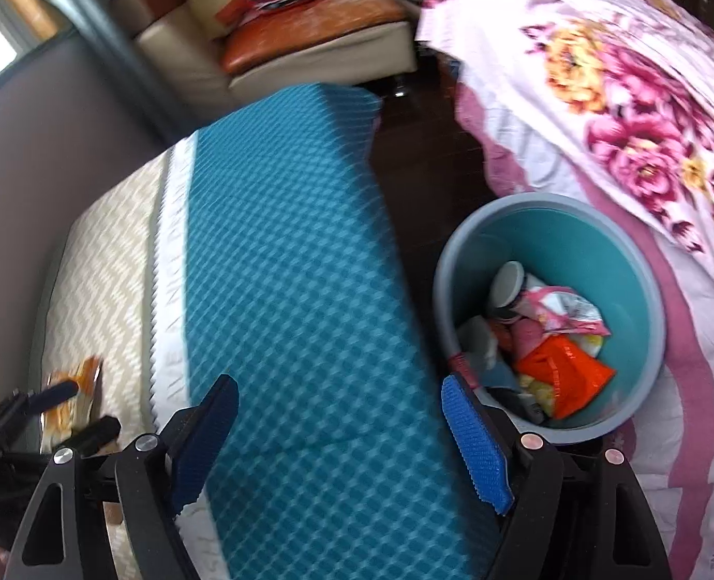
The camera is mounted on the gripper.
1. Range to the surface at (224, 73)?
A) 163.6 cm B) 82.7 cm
B
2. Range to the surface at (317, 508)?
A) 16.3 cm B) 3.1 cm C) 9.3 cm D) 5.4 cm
A
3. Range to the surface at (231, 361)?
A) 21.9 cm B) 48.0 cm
A
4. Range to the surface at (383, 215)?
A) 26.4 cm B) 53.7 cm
A
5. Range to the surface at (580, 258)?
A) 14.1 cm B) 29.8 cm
B
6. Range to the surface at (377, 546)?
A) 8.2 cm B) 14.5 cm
B
